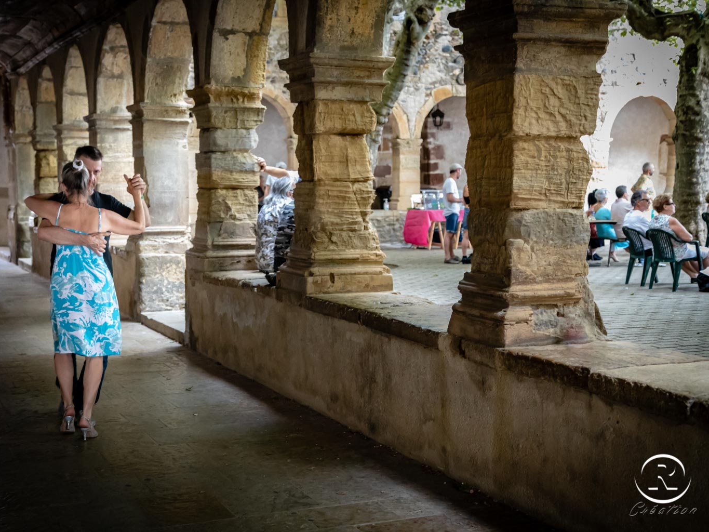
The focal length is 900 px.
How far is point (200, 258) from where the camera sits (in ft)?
24.0

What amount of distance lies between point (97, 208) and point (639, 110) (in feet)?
59.2

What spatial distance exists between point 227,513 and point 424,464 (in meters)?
1.04

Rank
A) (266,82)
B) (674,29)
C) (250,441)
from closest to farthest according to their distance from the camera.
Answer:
(250,441) < (674,29) < (266,82)

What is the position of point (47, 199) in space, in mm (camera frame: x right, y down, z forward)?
(-1636, -352, 4802)

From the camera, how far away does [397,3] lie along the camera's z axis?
32.7 ft

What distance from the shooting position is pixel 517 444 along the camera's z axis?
11.8 feet

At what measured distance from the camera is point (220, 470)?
4.28 m

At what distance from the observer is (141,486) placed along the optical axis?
402 centimetres

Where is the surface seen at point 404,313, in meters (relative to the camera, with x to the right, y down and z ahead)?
(0.26, 0.24, 4.63)

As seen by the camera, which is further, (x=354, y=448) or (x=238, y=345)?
(x=238, y=345)

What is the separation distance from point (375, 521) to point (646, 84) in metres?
17.3

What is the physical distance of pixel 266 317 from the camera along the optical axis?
6043 millimetres

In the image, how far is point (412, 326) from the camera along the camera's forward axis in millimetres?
4285

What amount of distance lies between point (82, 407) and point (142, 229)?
1.08 m

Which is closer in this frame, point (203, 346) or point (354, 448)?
point (354, 448)

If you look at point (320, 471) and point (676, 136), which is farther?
point (676, 136)

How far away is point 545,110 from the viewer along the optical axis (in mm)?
3744

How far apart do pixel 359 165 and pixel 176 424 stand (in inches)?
75.1

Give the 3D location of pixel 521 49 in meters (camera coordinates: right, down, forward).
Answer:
(0.68, -0.88, 3.67)

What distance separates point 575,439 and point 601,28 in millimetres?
1706

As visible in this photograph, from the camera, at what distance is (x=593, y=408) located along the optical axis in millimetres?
3193

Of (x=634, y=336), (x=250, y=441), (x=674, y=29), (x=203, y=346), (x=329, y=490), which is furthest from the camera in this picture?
(x=674, y=29)
